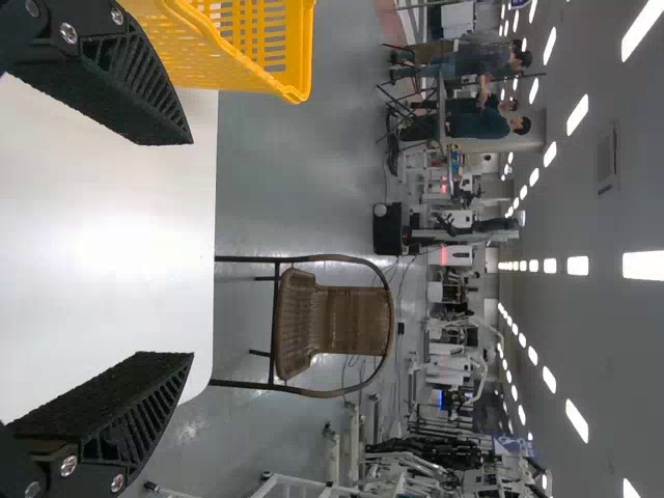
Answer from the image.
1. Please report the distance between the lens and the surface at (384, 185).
About 5.15 meters
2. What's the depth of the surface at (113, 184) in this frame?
About 0.46 meters
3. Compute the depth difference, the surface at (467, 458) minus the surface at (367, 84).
About -0.59 meters
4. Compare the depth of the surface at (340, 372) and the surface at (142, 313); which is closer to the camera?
The surface at (142, 313)
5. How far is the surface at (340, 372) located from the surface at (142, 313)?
About 3.21 meters
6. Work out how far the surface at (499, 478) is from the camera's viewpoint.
About 3.04 meters
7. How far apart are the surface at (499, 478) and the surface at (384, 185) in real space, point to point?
About 3.34 meters
